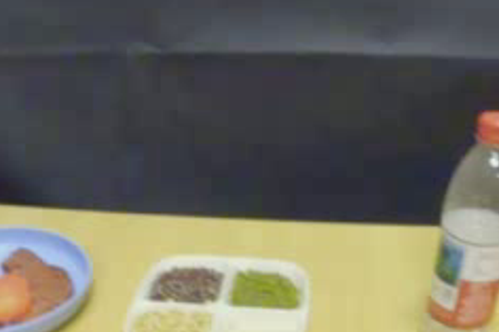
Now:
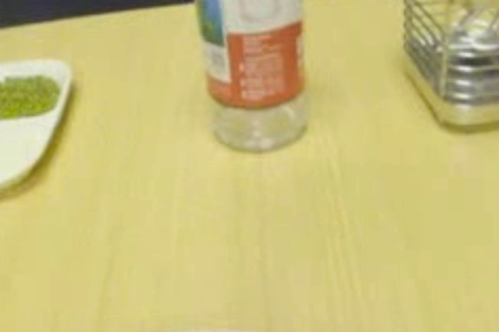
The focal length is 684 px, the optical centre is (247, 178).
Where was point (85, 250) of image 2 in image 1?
out of view
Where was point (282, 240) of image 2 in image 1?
out of view
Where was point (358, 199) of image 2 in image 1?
out of view
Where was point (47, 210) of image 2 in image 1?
out of view
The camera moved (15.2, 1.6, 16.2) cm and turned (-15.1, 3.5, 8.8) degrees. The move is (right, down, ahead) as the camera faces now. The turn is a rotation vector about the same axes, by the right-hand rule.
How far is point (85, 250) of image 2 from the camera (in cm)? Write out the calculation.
In image 1: out of view, so can't triangulate
Depth ≈ 36.5 cm
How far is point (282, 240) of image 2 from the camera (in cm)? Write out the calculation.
In image 1: out of view, so can't triangulate
Depth ≈ 36.0 cm
